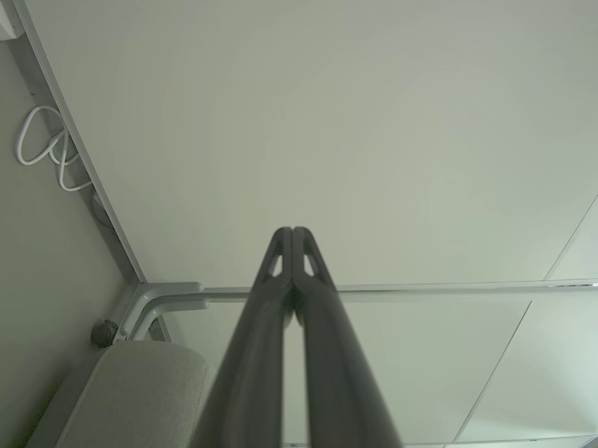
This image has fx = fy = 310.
pixel column 441, row 182 camera depth: 69 cm
line length pixel column 29, row 234 to pixel column 344, row 163: 66 cm
3D distance between pixel column 476, row 94 and pixel column 408, row 89: 13 cm
distance from pixel column 433, row 112 to pixel column 569, row 224: 50 cm
pixel column 569, row 224 compared to pixel column 476, row 94, nearer: pixel column 476, row 94
pixel column 344, row 163 depth (from camera): 66 cm
